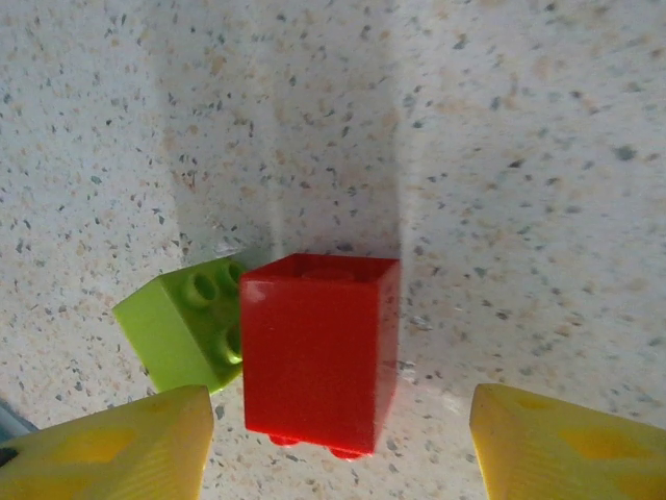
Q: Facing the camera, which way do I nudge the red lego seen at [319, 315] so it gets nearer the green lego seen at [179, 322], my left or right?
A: right
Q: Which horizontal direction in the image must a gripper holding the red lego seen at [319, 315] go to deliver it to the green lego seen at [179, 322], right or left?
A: left
